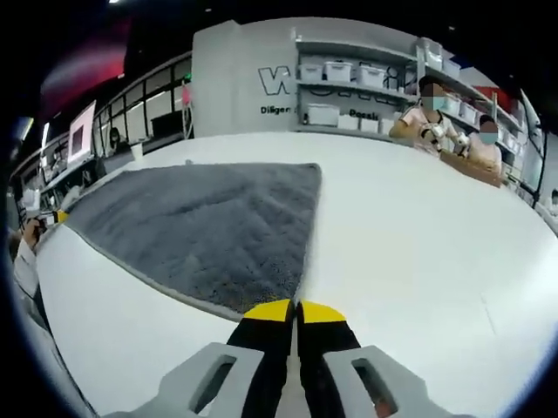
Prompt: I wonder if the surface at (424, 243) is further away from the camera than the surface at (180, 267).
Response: Yes

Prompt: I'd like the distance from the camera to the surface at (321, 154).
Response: 51.1 cm

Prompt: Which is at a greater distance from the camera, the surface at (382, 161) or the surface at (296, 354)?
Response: The surface at (382, 161)

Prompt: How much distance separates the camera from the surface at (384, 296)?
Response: 12.4 cm

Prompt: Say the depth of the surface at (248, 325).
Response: 7.8 cm

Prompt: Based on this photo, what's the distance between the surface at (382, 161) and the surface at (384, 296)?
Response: 47.8 cm

